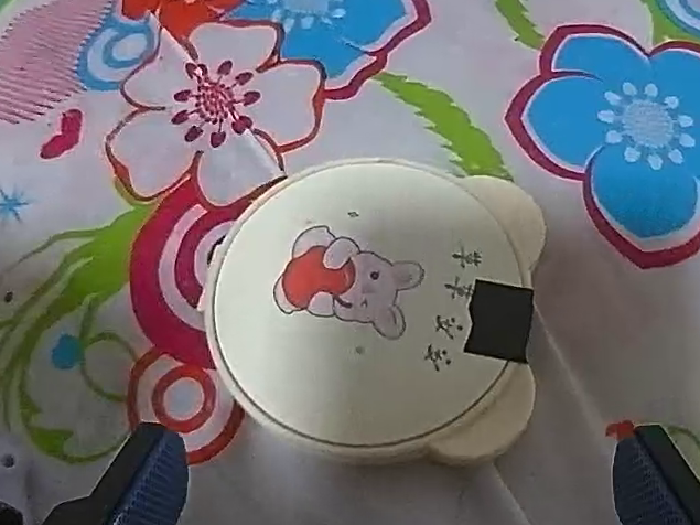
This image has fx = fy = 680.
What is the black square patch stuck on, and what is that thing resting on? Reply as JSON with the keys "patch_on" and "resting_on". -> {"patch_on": "round cream item with ear-like tabs", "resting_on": "flower-patterned cloth"}
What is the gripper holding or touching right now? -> The gripper does not appear to be holding anything.
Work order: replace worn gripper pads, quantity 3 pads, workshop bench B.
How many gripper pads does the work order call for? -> The work order calls for 3 pads.
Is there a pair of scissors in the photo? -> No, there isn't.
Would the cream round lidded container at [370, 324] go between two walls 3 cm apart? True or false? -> False
